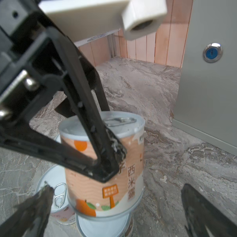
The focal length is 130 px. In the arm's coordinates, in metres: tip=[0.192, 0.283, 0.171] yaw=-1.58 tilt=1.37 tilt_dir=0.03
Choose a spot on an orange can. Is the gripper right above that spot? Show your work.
Orange can: at (120, 194)
Spot straight below the gripper: (114, 191)
Error right in the picture ≈ 0.004 m
Error up in the picture ≈ -0.001 m
Picture right, in the arm's axes = (cos(yaw), sin(yaw)) = (cos(-1.58), sin(-1.58)) = (-0.009, -1.000)
Picture up, in the arm's axes = (-sin(yaw), cos(yaw)) = (1.000, -0.009)
Move = error right * picture right + error up * picture up = 0.004 * (-0.009, -1.000) + (-0.001) * (1.000, -0.009) = (-0.001, -0.004) m
New position = tip + move = (0.192, 0.283) + (-0.001, -0.004) = (0.191, 0.279) m
Distance to move = sqrt((-0.001)^2 + (-0.004)^2) = 0.004 m
Lined up (within 0.02 m)? 0.004 < 0.02, so yes
